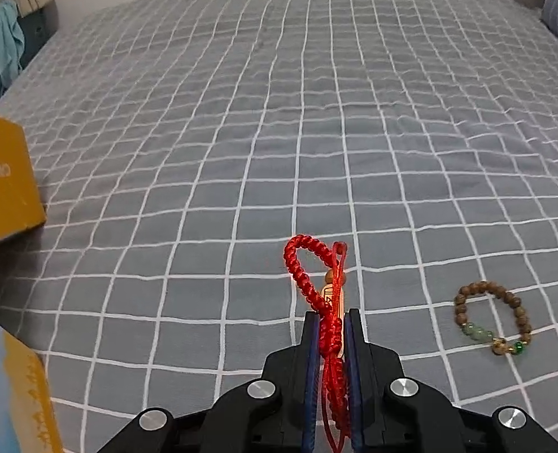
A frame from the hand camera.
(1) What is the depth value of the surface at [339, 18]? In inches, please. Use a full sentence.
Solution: The camera is separated from the surface at [339, 18] by 25 inches.
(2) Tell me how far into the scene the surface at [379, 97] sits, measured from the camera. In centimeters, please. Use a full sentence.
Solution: Looking through the camera, the surface at [379, 97] is about 44 centimeters away.
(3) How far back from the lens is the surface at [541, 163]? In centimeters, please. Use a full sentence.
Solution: The surface at [541, 163] is at a depth of 33 centimeters.
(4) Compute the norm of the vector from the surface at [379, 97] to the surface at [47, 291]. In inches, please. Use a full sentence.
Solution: A straight line from the surface at [379, 97] to the surface at [47, 291] would be 18 inches long.
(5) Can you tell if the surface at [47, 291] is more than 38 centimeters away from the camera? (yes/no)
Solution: No
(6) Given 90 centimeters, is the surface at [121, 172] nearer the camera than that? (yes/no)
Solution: Yes
